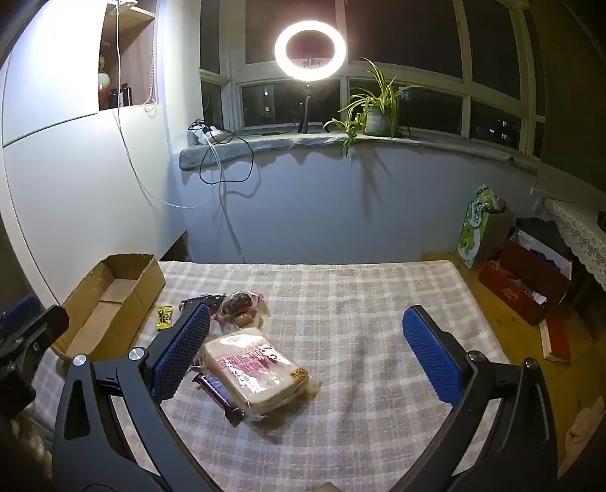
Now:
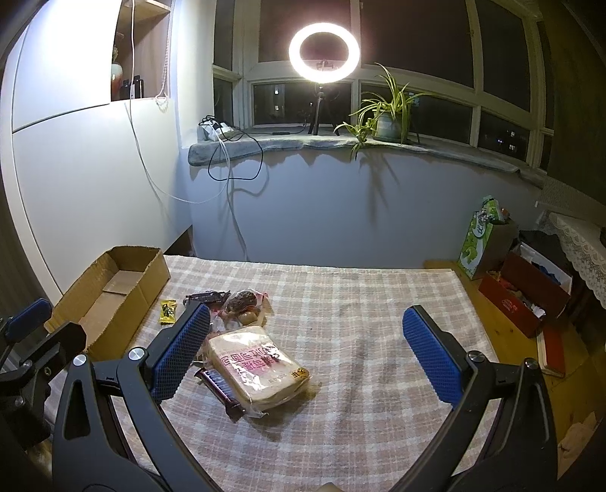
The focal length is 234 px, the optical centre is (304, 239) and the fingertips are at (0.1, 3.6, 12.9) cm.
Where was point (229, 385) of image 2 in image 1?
[227, 389]
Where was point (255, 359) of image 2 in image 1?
[252, 361]
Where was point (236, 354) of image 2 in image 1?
[233, 357]
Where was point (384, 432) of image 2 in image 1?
[388, 430]
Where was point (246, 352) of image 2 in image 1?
[242, 354]
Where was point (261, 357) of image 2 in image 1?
[258, 359]
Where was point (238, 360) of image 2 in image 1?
[234, 363]
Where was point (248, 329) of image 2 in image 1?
[244, 331]
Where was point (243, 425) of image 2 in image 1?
[244, 430]
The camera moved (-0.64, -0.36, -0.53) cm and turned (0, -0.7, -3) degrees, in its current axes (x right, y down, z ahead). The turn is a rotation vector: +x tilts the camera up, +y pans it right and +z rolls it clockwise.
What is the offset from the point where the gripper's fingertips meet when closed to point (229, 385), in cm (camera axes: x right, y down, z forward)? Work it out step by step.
In image 1: (227, 389)
Lens distortion: too large to triangulate
Depth: about 21.5 cm
Right of the camera: about -8.4 cm
Down from the camera: about 16.5 cm
From the fingertips = (right, down, depth) - fingertips = (-8.4, 16.5, 21.5) - (0.1, 3.6, 12.9) = (-8.5, 12.9, 8.6) cm
If I closed now, would that point be between the fingertips? no
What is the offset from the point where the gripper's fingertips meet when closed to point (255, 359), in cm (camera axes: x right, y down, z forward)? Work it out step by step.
In image 1: (252, 361)
Lens distortion: too large to triangulate
Depth: about 23.3 cm
Right of the camera: about -5.5 cm
Down from the camera: about 13.5 cm
From the fingertips = (right, down, depth) - fingertips = (-5.5, 13.5, 23.3) - (0.1, 3.6, 12.9) = (-5.6, 9.9, 10.4) cm
If I closed now, would that point be between the fingertips? no
